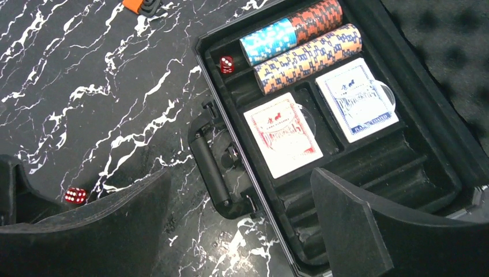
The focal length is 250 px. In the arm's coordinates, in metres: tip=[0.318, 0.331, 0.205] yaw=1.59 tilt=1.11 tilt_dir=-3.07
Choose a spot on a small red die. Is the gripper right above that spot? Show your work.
Small red die: at (75, 195)
Going straight down, the gripper lands at: (255, 186)
Gap right in the picture ≈ -0.244 m
Gap up in the picture ≈ -0.008 m
Picture right, in the arm's axes = (cos(yaw), sin(yaw)) = (cos(1.59), sin(1.59)) = (-0.019, 1.000)
Picture up, in the arm's axes = (-sin(yaw), cos(yaw)) = (-1.000, -0.019)
Move = gap right * picture right + gap up * picture up = -0.244 * (-0.019, 1.000) + (-0.008) * (-1.000, -0.019) = (0.013, -0.244) m
Target = tip + move = (0.318, 0.331) + (0.013, -0.244) = (0.331, 0.087) m
Length of the move = sqrt(0.013^2 + (-0.244)^2) = 0.244 m
Lined up (within 0.02 m)? 0.244 >= 0.02, so no
